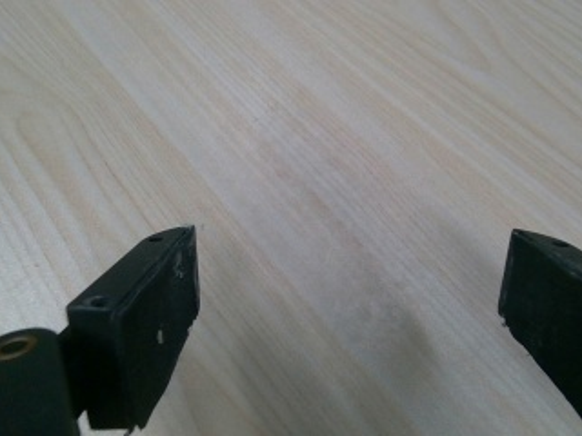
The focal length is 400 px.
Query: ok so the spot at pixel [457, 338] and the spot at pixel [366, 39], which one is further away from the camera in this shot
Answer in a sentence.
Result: Between the spot at pixel [457, 338] and the spot at pixel [366, 39], the greater distance from the camera belongs to the spot at pixel [366, 39].
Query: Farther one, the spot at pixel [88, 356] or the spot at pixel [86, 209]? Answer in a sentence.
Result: Comparing the spot at pixel [86, 209] and the spot at pixel [88, 356], the more distant object is the spot at pixel [86, 209].
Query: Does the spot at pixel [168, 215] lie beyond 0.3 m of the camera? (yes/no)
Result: no
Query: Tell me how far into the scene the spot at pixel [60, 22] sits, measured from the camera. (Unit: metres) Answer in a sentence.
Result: The camera sees the spot at pixel [60, 22] at a depth of 0.167 m.
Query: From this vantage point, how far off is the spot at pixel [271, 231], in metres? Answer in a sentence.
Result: The camera depth at the spot at pixel [271, 231] is 0.135 m.
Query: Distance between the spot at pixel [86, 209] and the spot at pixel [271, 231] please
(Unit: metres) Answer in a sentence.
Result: The spot at pixel [271, 231] lies at a distance from the spot at pixel [86, 209] of about 0.063 m.
